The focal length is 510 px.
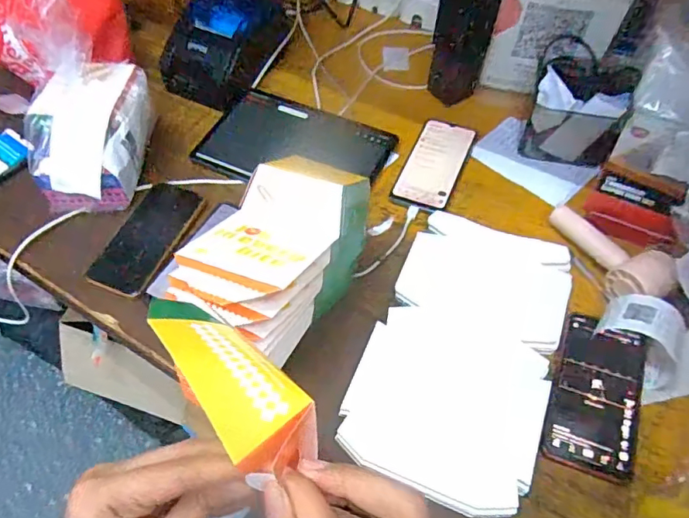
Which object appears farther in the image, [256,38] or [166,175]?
[256,38]

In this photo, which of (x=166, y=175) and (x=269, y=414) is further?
(x=166, y=175)

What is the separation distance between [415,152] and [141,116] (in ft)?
1.212

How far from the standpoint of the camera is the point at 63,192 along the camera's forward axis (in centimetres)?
63.4

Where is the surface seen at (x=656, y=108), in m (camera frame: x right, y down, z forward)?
(0.372, -0.179, 0.670)

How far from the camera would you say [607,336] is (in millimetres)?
567

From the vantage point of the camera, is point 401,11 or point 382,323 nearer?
point 382,323

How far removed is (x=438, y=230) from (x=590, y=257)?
0.169 m

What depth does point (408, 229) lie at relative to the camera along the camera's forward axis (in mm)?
655

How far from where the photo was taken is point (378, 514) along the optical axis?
20.7 cm

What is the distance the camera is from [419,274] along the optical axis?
611 millimetres

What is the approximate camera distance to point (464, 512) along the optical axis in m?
0.459

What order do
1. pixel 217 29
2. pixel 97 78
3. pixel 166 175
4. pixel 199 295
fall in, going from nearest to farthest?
pixel 199 295 → pixel 97 78 → pixel 166 175 → pixel 217 29

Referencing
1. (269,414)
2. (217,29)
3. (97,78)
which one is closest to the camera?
(269,414)

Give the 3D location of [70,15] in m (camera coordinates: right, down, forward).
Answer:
(-0.318, -0.280, 0.587)

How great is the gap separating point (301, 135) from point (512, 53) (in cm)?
31.1

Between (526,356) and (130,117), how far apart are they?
54.7 cm

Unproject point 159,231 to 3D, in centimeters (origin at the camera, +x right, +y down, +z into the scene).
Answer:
(-26.3, -3.9, 71.4)

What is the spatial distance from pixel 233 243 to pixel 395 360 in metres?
0.216

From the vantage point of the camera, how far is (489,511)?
0.456 meters

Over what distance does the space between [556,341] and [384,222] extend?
0.789 feet

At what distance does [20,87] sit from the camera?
0.764m

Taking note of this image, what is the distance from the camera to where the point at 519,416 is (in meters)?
0.510
